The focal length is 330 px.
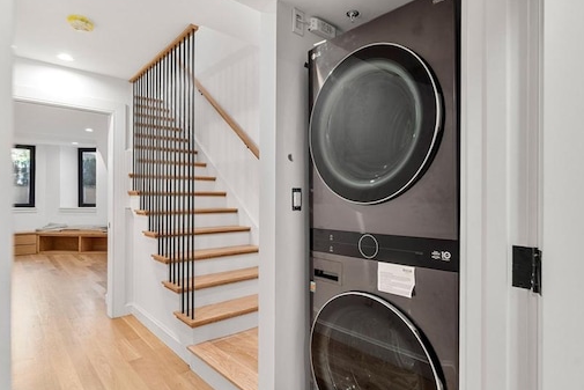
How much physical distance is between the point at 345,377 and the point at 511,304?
2.61 ft

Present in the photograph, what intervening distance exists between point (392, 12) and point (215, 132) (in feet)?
8.95

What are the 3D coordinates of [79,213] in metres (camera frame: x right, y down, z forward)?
(-4.82, 0.44, 7.79)

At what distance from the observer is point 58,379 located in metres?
2.17

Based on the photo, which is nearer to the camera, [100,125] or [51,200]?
[100,125]

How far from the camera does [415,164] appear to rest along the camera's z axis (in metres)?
1.04

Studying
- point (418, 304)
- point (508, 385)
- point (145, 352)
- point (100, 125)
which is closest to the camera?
point (508, 385)

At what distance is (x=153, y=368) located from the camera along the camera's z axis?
2.27 m

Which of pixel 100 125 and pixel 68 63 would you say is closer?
pixel 68 63

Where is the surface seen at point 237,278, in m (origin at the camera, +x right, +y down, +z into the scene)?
(-0.41, 0.64, 2.52)

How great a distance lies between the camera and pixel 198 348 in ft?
7.09

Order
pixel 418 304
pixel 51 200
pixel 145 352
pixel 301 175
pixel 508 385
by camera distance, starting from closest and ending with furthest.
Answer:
pixel 508 385 < pixel 418 304 < pixel 301 175 < pixel 145 352 < pixel 51 200

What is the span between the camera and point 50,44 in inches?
100.0

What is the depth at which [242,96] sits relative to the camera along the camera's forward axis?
3.10 meters

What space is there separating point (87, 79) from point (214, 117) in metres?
1.15

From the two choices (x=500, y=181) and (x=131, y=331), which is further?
(x=131, y=331)

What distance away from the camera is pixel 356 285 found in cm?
123

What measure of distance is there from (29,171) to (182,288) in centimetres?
705

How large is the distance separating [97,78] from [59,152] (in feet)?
18.2

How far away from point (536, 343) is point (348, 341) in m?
0.71

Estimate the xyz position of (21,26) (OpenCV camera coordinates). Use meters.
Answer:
(-1.73, -1.08, 2.27)

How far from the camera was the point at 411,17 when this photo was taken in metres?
1.07

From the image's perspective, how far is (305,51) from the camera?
5.13ft
